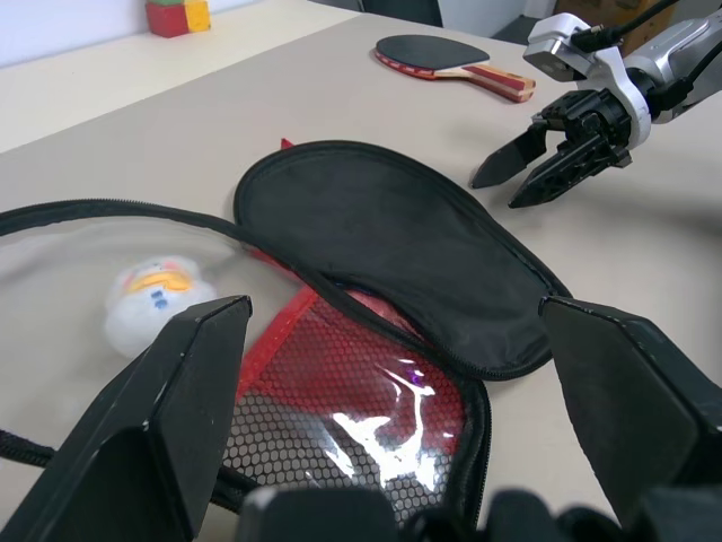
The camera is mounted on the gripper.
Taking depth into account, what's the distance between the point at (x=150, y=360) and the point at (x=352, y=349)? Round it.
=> 18 cm
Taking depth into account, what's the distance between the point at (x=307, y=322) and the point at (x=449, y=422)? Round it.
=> 9 cm
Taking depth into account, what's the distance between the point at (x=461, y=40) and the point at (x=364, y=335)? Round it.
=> 69 cm
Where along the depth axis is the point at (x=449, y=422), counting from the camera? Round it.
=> 22 cm
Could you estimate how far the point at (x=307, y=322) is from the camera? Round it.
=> 25 cm
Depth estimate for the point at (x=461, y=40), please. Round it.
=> 75 cm
